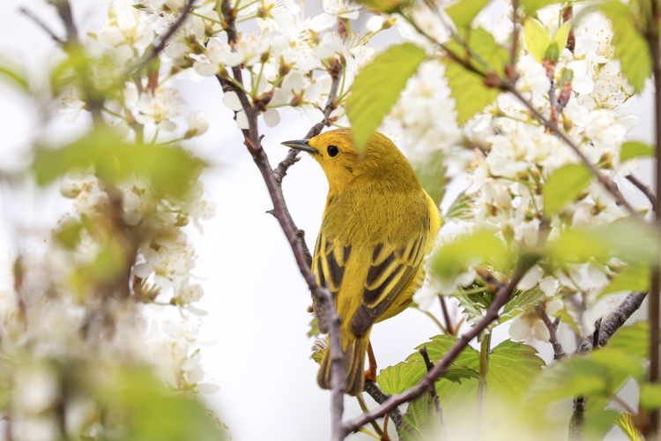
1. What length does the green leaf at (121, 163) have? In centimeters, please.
5.2 cm end to end.
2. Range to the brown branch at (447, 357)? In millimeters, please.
Somewhere near 421 mm.
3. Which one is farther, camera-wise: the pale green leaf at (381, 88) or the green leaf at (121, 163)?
Probably the pale green leaf.
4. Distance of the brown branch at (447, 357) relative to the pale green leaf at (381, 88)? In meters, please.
Roughly 0.109 m.
